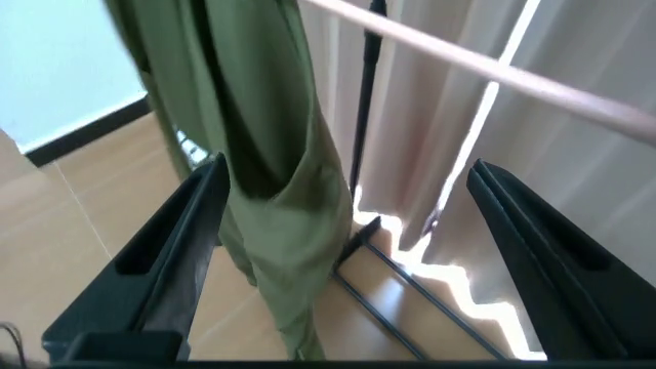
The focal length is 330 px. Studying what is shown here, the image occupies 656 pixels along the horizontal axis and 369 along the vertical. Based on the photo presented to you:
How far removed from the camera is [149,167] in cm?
137.4

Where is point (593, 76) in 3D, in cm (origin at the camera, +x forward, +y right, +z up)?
(49.0, 39.7, 16.3)

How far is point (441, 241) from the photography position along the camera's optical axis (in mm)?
1046

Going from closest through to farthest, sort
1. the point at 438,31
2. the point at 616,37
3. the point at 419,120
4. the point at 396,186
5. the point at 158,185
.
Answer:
the point at 616,37 < the point at 438,31 < the point at 419,120 < the point at 396,186 < the point at 158,185

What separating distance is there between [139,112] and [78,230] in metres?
0.596

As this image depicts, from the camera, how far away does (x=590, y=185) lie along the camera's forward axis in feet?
1.965

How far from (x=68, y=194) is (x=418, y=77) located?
139.0 centimetres

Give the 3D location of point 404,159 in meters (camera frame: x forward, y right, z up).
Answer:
(0.914, 0.212, 0.072)

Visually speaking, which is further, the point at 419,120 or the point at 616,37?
the point at 419,120

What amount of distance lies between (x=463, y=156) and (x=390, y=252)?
0.473 metres

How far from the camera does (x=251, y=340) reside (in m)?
0.980

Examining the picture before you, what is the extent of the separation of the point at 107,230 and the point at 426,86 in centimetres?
120.1

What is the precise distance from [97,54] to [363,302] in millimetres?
1368

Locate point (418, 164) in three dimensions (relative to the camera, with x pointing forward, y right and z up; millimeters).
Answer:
(889, 245, 56)

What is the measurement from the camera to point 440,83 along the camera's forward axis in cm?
67.9

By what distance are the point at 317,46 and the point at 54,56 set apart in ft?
3.419

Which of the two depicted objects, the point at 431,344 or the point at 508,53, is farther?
the point at 431,344

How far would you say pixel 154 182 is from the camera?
1.330 m

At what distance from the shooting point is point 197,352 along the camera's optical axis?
0.974 metres

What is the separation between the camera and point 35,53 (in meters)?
1.158

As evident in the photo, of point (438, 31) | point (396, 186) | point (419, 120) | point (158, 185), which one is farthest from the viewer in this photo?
point (158, 185)

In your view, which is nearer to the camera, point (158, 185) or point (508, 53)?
point (508, 53)

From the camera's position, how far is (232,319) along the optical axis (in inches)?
40.06
